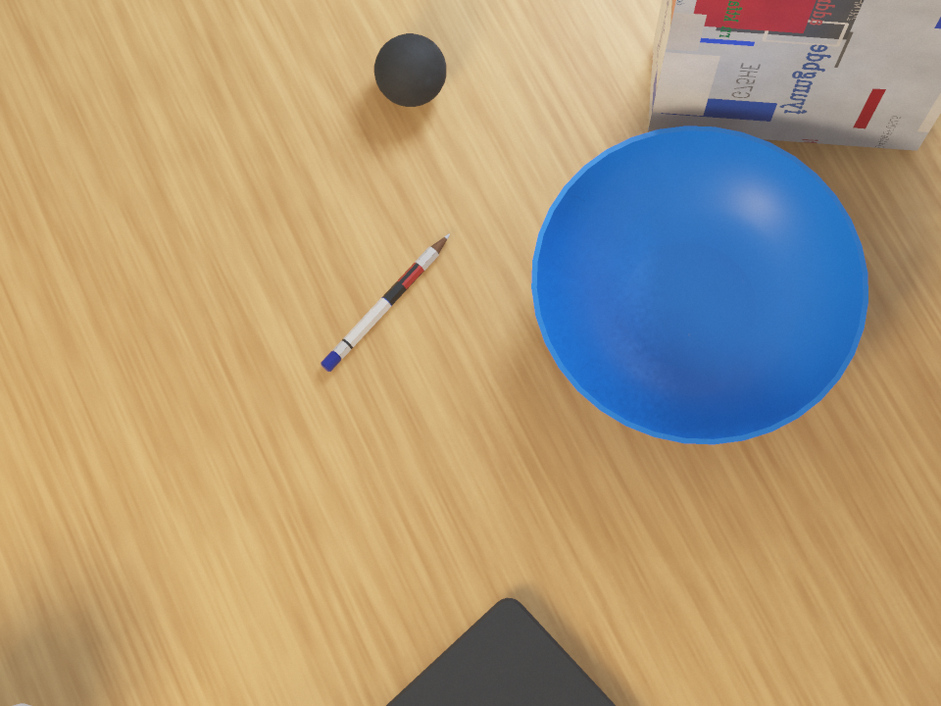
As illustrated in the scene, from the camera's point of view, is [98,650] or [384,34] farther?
[384,34]

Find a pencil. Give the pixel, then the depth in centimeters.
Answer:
[382,305], 92.4 centimeters

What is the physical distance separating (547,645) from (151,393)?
0.266 m

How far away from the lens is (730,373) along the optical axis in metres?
0.913

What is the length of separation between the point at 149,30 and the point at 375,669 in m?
0.410

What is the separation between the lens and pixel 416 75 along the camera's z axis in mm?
931

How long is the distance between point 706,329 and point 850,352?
0.088 m

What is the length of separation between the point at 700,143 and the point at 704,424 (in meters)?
0.161

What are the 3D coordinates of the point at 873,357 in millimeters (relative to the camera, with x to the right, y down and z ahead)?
(230, 3, 919)

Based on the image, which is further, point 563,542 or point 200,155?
point 200,155

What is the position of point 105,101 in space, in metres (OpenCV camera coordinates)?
(-0.220, -0.151, 0.971)

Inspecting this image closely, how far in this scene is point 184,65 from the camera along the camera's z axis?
97.7 centimetres

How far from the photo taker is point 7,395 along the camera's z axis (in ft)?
3.020

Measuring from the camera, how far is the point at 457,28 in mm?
982

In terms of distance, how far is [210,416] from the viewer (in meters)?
0.915

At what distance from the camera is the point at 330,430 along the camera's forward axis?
912mm

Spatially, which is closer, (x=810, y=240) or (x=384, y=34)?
(x=810, y=240)

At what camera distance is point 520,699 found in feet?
2.809
